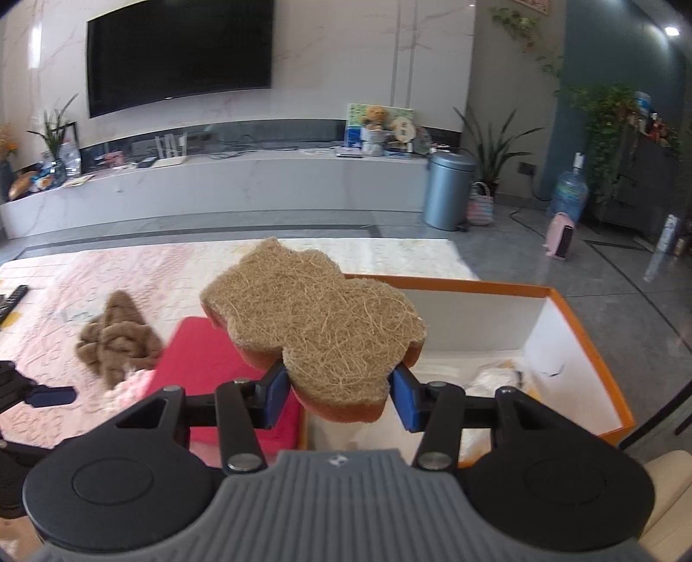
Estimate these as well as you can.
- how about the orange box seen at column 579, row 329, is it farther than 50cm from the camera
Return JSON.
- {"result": false}
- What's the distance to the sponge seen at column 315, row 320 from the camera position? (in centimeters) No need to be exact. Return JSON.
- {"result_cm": 14}
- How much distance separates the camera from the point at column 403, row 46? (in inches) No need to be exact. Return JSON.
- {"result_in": 57}
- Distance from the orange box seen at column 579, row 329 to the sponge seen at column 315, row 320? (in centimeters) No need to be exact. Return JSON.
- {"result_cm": 31}
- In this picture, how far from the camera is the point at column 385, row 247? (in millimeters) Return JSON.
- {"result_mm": 619}
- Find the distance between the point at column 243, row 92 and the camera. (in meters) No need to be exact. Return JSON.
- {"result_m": 1.52}
